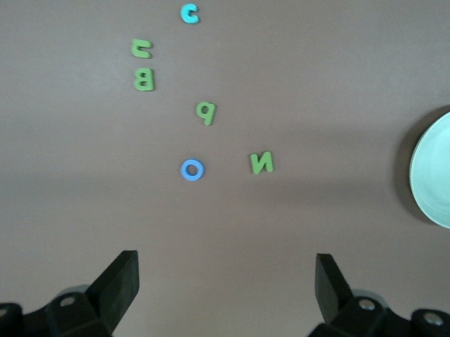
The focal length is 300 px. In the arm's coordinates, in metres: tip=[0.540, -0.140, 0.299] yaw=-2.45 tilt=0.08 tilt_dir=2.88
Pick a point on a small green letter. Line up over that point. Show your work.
Small green letter: pixel (265, 161)
Going straight down, the gripper lands at: (231, 165)
Gap right in the image ≈ 0.052 m
Gap up in the image ≈ 0.005 m
Image right, in the arm's axes = (cos(yaw), sin(yaw)) = (cos(-2.45), sin(-2.45)) = (-0.770, -0.638)
Image up, in the arm's axes = (-sin(yaw), cos(yaw)) = (0.638, -0.770)
Move = gap right · image right + gap up · image up = 0.052 · (-0.770, -0.638) + 0.005 · (0.638, -0.770) = (-0.037, -0.037) m
New position = tip + move = (0.540, -0.140) + (-0.037, -0.037) = (0.503, -0.177) m
Distance to move = √((-0.037)² + (-0.037)²) = 0.052 m
Lined up already (within 0.02 m)? 0.052 ≥ 0.02, so no
